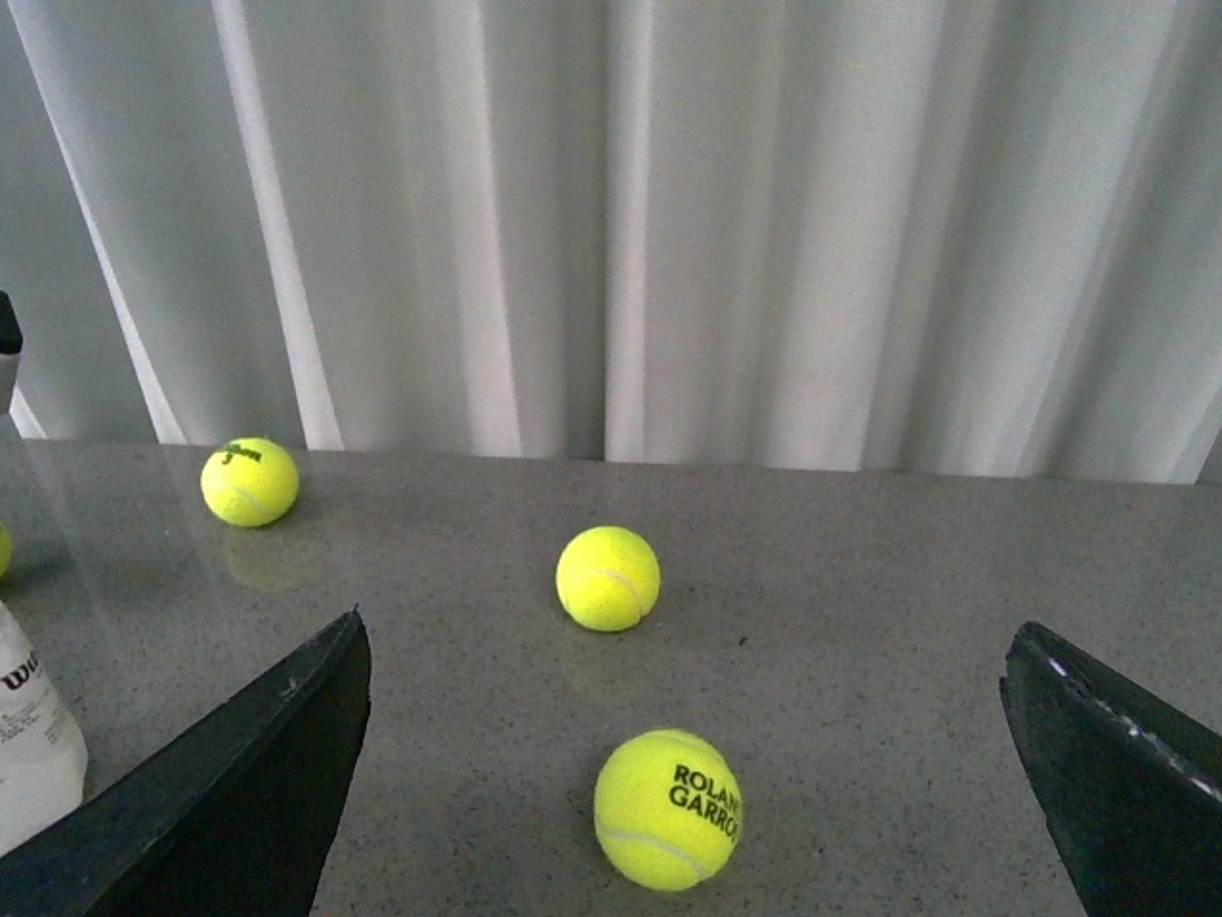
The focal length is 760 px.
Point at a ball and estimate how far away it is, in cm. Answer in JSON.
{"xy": [667, 810], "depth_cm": 31.9}
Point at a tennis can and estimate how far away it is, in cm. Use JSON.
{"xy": [29, 725], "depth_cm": 32.9}
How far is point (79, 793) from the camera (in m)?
0.356
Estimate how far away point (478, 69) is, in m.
0.524
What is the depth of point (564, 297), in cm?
64.7
